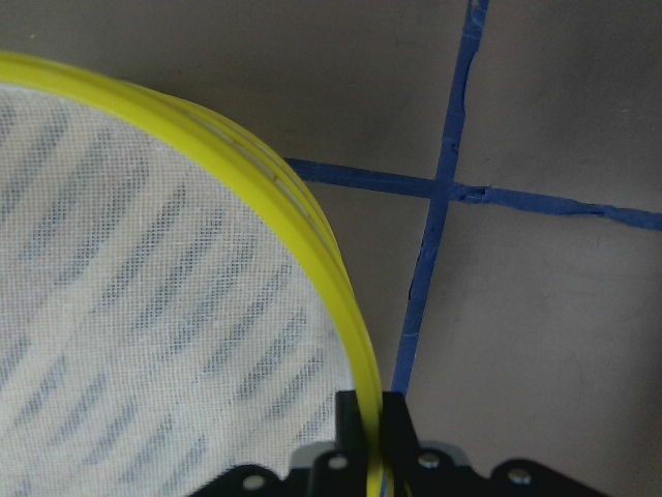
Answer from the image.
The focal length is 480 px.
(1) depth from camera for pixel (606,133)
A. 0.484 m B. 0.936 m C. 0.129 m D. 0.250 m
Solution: D
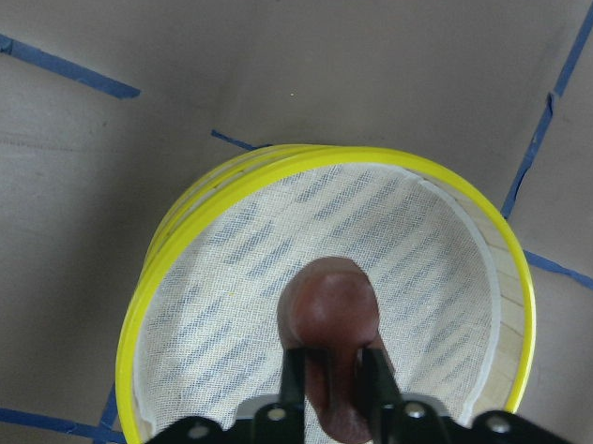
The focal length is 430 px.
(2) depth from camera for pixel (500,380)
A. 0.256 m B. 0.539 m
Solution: A
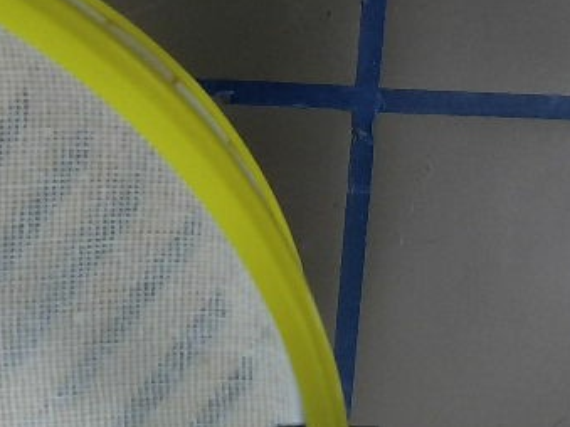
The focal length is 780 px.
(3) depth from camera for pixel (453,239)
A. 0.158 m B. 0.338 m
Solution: B
